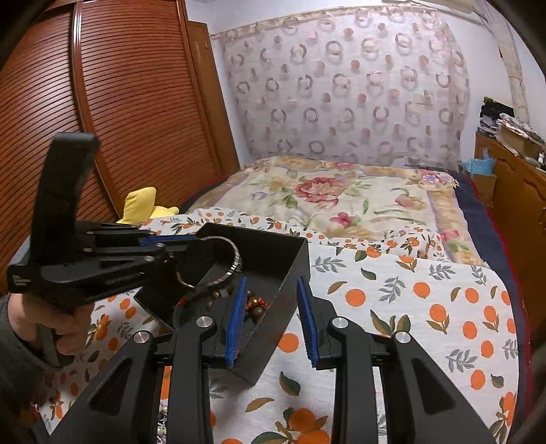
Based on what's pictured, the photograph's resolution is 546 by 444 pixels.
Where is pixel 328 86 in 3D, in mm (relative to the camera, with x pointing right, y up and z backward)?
(497, 1260, -1480)

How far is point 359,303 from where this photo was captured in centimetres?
18.4

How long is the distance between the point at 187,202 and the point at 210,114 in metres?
0.574

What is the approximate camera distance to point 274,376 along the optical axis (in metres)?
0.143

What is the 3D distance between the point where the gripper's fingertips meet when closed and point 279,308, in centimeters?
3.6

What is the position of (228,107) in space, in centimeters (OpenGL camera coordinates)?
(-46.3, 129.7, -191.4)

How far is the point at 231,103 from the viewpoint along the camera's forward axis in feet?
6.270

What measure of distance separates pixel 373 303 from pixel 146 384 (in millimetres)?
195

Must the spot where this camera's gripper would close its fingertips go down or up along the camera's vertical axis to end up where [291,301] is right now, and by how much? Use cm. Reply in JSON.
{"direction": "down", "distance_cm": 2.6}

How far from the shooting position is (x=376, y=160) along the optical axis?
170.0 centimetres

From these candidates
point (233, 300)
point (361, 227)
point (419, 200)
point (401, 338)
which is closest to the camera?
point (401, 338)

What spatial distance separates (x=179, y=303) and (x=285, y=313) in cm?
12.3

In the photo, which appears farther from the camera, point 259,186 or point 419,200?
point 259,186

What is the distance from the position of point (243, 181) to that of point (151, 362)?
113.0cm

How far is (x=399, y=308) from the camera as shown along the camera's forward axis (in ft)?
0.545

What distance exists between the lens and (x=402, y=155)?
5.094ft

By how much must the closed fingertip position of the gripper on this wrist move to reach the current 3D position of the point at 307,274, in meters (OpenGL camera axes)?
(0.034, -0.008, -0.075)

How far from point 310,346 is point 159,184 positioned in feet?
3.465

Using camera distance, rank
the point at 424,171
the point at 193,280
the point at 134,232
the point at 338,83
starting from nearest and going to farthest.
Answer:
the point at 134,232
the point at 193,280
the point at 424,171
the point at 338,83

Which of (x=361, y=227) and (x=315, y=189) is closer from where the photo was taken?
(x=361, y=227)

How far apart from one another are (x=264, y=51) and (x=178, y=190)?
1586 mm

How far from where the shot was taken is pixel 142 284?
11.3 centimetres

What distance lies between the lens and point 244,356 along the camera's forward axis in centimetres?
11.8

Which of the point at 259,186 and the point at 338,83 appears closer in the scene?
the point at 259,186

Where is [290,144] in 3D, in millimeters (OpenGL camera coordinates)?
(182, 860, -1974)

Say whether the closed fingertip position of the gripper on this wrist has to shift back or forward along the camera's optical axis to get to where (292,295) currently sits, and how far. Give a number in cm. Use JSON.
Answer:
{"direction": "forward", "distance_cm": 4.6}

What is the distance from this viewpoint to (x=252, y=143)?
2.146 m
